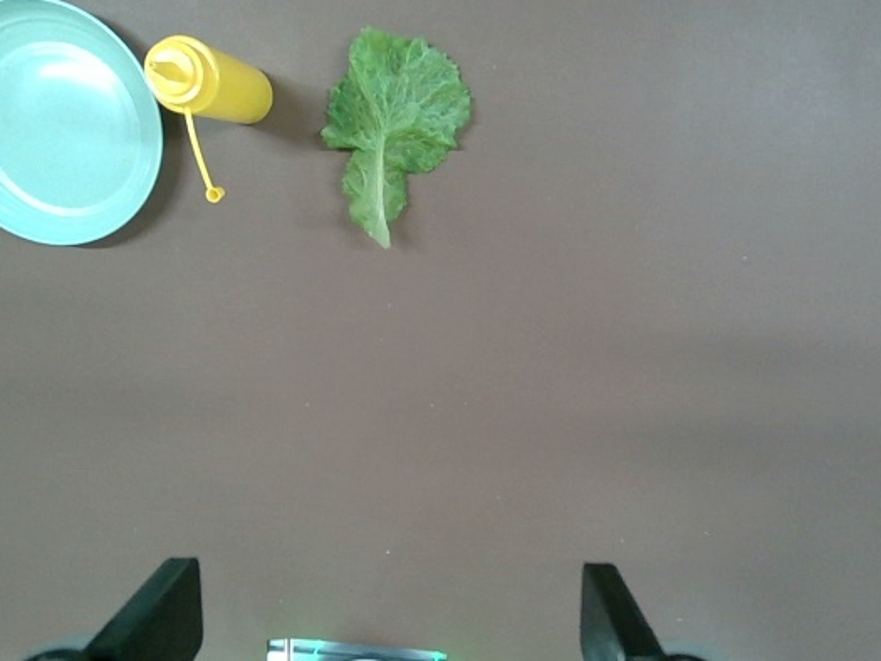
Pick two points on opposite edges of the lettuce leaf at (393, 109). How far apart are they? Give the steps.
True size ~ 13.5 cm
Endpoints: (343, 185), (435, 49)
Size in pixels = sqrt((435 - 343)**2 + (185 - 49)**2) = 164 px
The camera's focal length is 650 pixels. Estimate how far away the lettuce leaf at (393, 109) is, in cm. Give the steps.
Depth = focal length * true size / size in pixels = 650 * 13.5 / 164 = 53.5 cm
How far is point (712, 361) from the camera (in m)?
0.611
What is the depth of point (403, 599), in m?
0.694
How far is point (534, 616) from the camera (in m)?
0.696
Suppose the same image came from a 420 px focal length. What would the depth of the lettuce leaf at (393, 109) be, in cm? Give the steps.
Depth = focal length * true size / size in pixels = 420 * 13.5 / 164 = 34.6 cm
